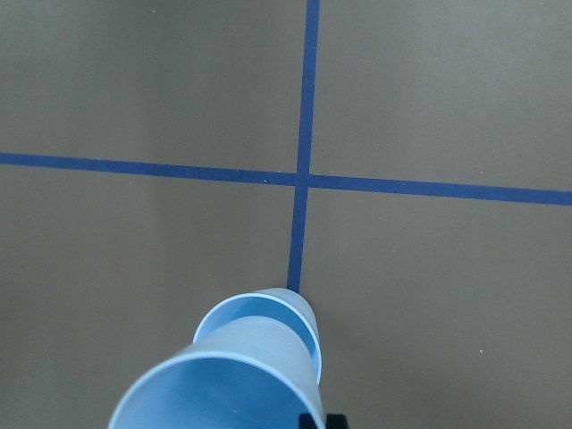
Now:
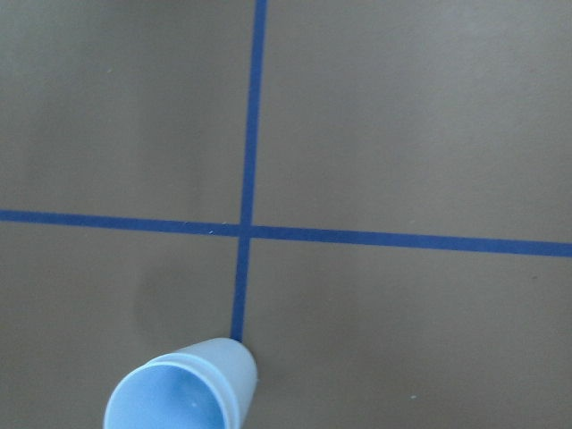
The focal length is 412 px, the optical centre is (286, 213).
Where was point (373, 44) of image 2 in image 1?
out of view
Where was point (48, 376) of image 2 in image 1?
[140, 283]
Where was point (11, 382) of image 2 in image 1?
[96, 287]
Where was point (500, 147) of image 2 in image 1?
out of view
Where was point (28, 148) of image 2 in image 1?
[122, 27]
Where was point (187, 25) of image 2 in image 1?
out of view
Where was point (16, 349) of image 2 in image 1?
[103, 252]
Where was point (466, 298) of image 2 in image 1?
out of view
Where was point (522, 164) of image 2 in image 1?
out of view
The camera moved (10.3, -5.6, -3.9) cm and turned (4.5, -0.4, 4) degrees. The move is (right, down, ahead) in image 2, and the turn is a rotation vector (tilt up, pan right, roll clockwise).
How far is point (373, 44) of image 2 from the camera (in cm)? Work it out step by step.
In image 1: out of view, so can't triangulate
Depth by eye ≈ 34.3 cm
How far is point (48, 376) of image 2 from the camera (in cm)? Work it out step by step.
In image 1: (140, 283)
Lens distortion: small
With the camera's turn undone = (140, 283) rotated by (-4.5, 0.4, -4) degrees = (147, 327)
Parallax in x = 147 - 48 = 99 px
Pixels from centre = 147 - 286 = -139 px
Depth = (focal length · move right - pixels from centre · move ahead) / parallax = (412 · 10.3 - (-139) · (-3.9)) / 99 = (4243.6 - 542.1) / 99 = 3701.5 / 99 = 37.4 cm
